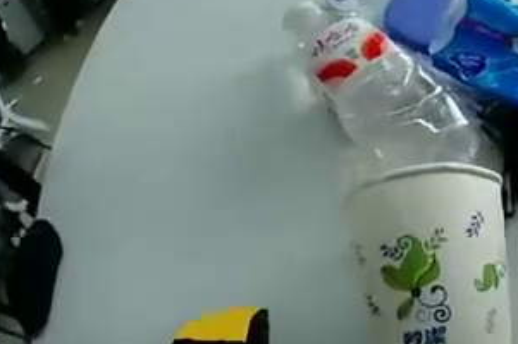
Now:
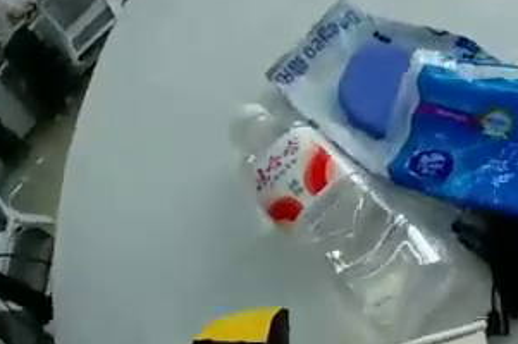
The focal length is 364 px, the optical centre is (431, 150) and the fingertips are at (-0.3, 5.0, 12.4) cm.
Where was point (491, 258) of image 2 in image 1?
[505, 151]
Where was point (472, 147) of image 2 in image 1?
[502, 58]
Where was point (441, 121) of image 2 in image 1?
[479, 35]
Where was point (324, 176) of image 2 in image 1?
[379, 48]
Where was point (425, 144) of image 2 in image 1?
[464, 49]
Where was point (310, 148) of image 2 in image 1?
[368, 30]
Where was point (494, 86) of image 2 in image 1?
out of view
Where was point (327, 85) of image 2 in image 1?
[375, 6]
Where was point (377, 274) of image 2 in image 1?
[414, 129]
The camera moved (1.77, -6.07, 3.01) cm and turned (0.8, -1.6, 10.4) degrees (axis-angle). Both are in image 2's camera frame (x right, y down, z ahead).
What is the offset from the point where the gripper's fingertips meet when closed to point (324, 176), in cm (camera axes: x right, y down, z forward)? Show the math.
Match in image 1: (379, 48)
Lens distortion: small
Corrected for the turn = (379, 48) rotated by (-0.8, 1.6, -10.4) degrees = (373, 64)
Parallax in y = 64 − 176 = -112 px
Pixels from centre = 64 − 150 = -86 px
Depth = (focal length × move down − pixels from centre × move ahead) ÷ parallax = (364 × (-6.07) − (-86) × 3.01) ÷ (-112) = (-2209.48 − (-258.86)) ÷ (-112) = -1950.62 ÷ (-112) = 17.4 cm
Right of the camera ≈ -5.3 cm
Down from the camera ≈ 1.2 cm
From the fingertips = (right, down, depth) − fingertips = (-5.3, 1.2, 17.4) − (-0.3, 5.0, 12.4) = (-5.0, -3.8, 5.0) cm
Between the fingers? no
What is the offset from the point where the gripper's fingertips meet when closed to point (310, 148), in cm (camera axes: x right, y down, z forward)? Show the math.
Match in image 1: (368, 30)
Lens distortion: small
Corrected for the turn = (368, 30) rotated by (-0.8, 1.6, -10.4) degrees = (359, 48)
Parallax in y = 48 − 148 = -100 px
Pixels from centre = 48 − 150 = -102 px
Depth = (focal length × move down − pixels from centre × move ahead) ÷ parallax = (364 × (-6.07) − (-102) × 3.01) ÷ (-100) = (-2209.48 − (-307.02)) ÷ (-100) = -1902.46 ÷ (-100) = 19.0 cm
Right of the camera ≈ -6.6 cm
Down from the camera ≈ -0.1 cm
From the fingertips = (right, down, depth) − fingertips = (-6.6, -0.1, 19.0) − (-0.3, 5.0, 12.4) = (-6.3, -5.1, 6.6) cm
Between the fingers? no
